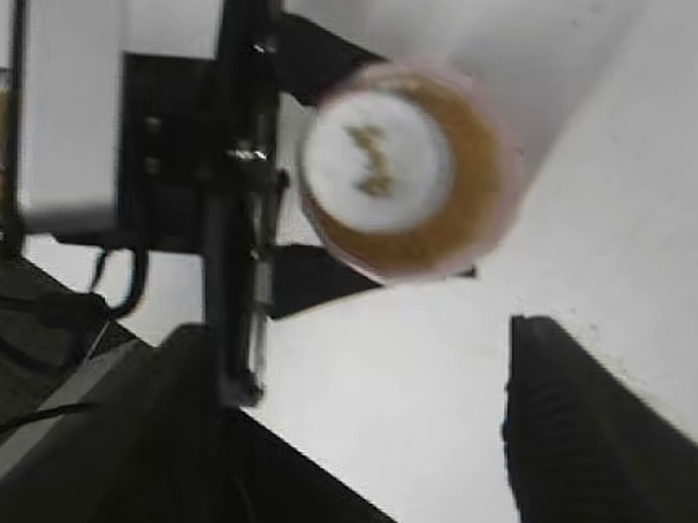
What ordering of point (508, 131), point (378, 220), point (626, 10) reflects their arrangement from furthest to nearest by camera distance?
point (626, 10) → point (508, 131) → point (378, 220)

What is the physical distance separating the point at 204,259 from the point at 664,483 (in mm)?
199

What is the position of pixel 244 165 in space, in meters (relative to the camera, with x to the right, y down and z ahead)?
(-0.033, -0.030, 0.249)

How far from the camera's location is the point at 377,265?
203 mm

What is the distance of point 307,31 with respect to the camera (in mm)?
256

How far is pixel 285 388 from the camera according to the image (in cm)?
40.4

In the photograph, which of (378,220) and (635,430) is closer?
(635,430)

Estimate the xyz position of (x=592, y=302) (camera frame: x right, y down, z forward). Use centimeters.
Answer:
(11.3, 1.9, 36.7)

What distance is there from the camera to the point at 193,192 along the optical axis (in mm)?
244

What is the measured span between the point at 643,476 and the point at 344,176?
0.321 feet

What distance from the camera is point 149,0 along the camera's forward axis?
403mm

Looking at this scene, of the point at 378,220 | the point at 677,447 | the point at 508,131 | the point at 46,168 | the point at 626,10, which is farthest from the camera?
the point at 626,10

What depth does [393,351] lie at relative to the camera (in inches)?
15.37

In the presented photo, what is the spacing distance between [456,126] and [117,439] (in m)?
0.132

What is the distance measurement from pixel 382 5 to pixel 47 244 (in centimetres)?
21.5

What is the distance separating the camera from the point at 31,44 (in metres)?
0.190

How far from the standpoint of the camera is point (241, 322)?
27.1 centimetres

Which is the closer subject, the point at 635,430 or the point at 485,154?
the point at 635,430

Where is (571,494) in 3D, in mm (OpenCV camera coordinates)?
(25, 26, 91)

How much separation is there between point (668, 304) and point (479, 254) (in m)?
0.183

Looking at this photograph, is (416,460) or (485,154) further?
(416,460)

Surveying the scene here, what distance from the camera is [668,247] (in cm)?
35.7

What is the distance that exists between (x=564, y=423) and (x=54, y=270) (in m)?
0.381
